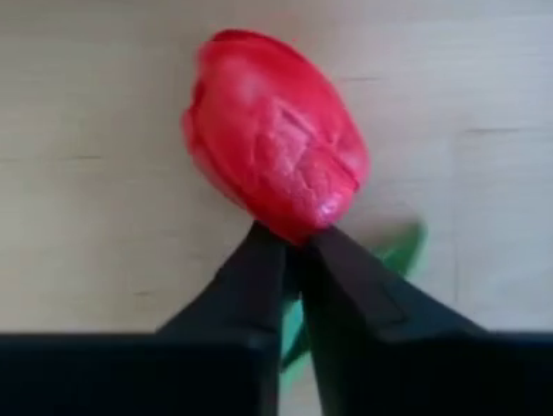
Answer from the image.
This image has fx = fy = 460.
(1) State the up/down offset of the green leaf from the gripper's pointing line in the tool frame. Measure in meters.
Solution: 0.013 down
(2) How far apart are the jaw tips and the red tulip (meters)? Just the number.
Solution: 0.024
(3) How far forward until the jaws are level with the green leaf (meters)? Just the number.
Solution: 0.013
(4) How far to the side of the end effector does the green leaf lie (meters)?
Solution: 0.033 to the right
